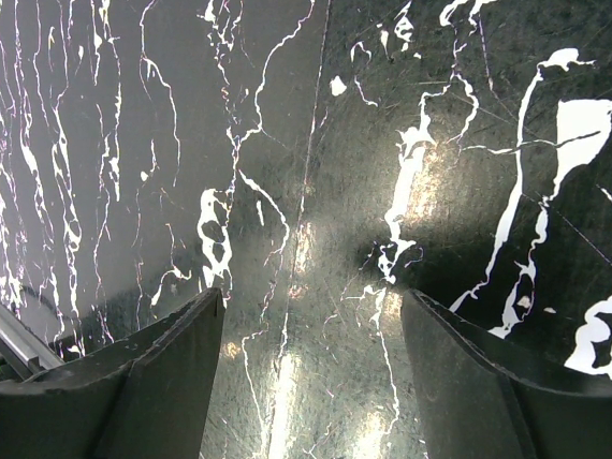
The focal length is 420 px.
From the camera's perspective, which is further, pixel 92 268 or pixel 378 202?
pixel 92 268

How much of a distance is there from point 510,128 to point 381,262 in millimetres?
62

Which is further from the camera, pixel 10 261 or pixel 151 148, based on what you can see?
pixel 10 261

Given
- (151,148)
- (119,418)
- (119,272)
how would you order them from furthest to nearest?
(119,272) > (151,148) > (119,418)

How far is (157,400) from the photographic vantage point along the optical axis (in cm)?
8.7

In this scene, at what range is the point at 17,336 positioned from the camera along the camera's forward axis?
440 millimetres

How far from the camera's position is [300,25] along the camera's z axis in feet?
0.525

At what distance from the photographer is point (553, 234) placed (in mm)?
119

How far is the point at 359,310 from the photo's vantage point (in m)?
0.165

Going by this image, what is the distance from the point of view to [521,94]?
11.8cm

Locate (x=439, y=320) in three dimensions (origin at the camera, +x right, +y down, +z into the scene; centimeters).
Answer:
(3.5, 2.4, 10.8)

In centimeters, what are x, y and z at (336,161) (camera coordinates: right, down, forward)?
(1.2, -2.6, 16.0)

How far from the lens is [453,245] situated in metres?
0.137

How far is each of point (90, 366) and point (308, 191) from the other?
0.354 ft

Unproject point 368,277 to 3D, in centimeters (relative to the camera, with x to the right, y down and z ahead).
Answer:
(2.4, 1.8, 16.0)

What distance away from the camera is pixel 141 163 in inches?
9.47

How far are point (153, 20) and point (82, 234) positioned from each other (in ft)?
0.536

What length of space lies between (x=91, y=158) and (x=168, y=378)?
0.225m

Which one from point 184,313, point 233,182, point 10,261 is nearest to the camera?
point 184,313

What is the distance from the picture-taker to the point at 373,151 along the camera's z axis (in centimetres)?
15.0

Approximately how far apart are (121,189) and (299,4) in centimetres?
15.9

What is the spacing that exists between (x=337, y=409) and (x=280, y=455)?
0.178ft

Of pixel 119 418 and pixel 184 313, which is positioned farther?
pixel 184 313
